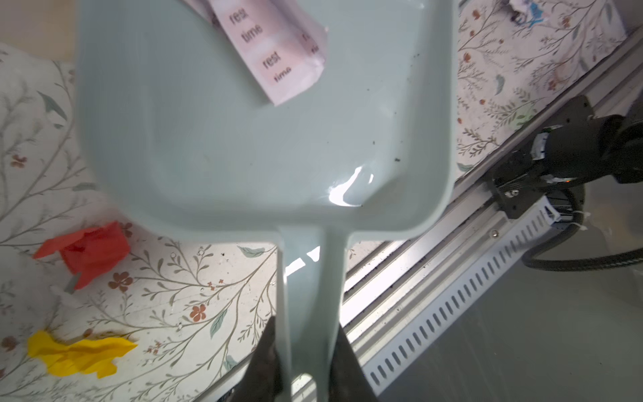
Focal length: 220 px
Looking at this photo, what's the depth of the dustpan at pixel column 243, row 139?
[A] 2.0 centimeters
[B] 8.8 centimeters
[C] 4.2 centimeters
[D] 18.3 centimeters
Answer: [B] 8.8 centimeters
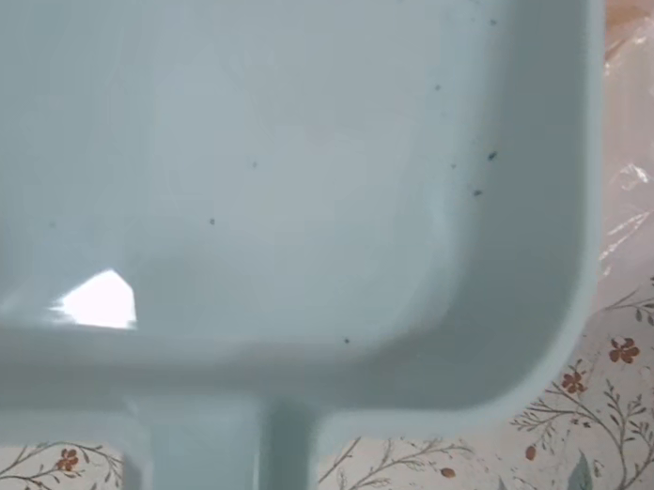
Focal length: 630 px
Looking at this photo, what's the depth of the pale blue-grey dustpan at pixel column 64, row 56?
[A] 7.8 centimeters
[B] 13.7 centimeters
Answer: [A] 7.8 centimeters
